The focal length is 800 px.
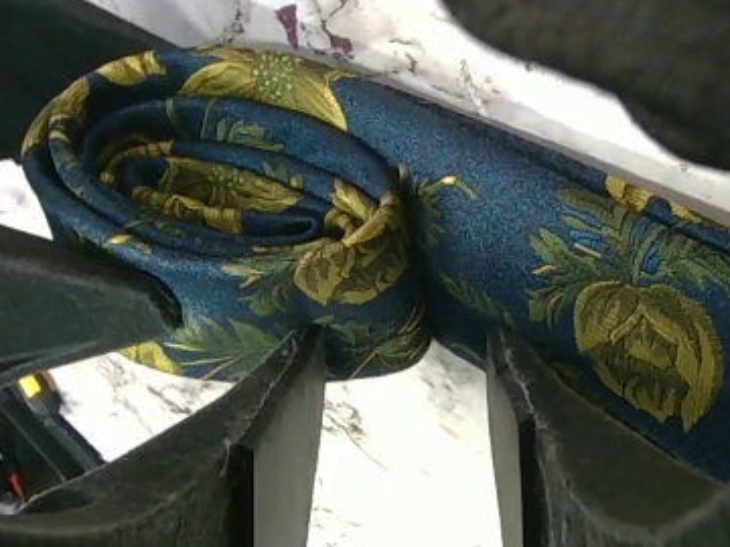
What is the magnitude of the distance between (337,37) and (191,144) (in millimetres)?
36

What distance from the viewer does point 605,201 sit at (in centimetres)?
11.6

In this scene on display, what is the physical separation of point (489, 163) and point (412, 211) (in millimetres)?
20

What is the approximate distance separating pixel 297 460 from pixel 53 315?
5.5 centimetres

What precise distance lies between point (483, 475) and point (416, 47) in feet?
0.293

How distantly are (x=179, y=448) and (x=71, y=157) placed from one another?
2.96 inches

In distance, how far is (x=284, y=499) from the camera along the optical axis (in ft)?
0.350

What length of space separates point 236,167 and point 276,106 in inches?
0.57

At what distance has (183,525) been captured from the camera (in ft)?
0.225

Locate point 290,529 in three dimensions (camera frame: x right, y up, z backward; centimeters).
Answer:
(-1.0, -3.5, -11.1)

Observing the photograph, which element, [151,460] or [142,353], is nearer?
[151,460]

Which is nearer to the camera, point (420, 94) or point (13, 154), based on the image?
point (420, 94)

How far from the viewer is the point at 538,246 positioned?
126mm

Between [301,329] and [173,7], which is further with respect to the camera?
[173,7]

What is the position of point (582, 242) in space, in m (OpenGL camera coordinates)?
(0.034, 0.005, -0.120)

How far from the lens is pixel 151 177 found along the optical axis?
0.157 m

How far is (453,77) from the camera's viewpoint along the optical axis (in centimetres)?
13.9

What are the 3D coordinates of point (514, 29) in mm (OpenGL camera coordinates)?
(24, 40, -126)

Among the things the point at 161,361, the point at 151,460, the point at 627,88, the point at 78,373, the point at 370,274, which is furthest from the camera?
the point at 78,373

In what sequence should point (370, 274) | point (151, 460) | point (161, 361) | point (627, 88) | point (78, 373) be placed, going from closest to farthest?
point (151, 460) → point (627, 88) → point (370, 274) → point (161, 361) → point (78, 373)

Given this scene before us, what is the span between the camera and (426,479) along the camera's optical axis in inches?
7.29

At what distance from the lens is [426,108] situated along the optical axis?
5.51 inches

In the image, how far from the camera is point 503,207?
0.423 feet
